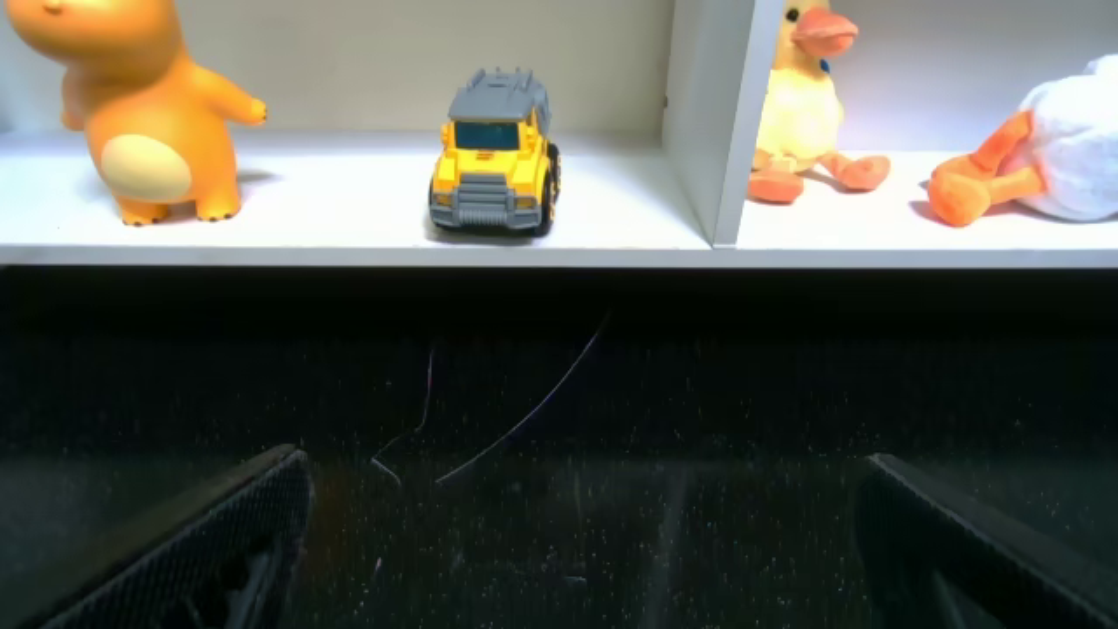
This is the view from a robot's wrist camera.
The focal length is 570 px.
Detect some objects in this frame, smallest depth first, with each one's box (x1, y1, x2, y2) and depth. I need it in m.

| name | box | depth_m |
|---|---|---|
| yellow toy truck | [428, 68, 561, 236] | 0.271 |
| orange dinosaur figurine | [7, 0, 267, 225] | 0.279 |
| white plush toy | [929, 54, 1118, 227] | 0.295 |
| yellow duck plush toy | [749, 0, 891, 203] | 0.336 |

